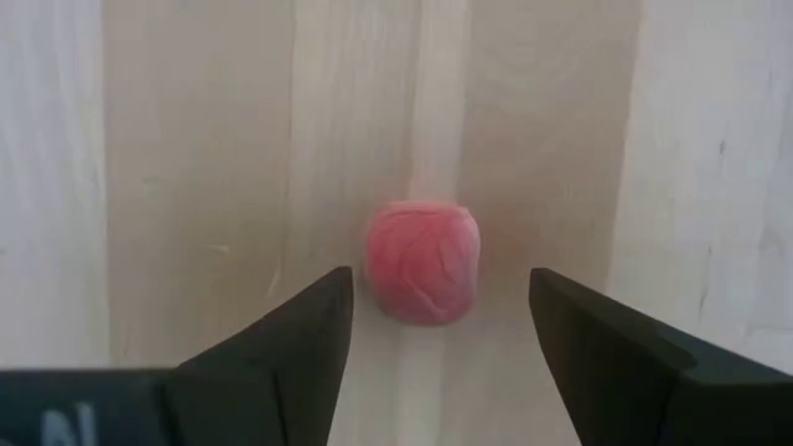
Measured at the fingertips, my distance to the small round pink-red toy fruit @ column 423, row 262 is 0.4 inches.
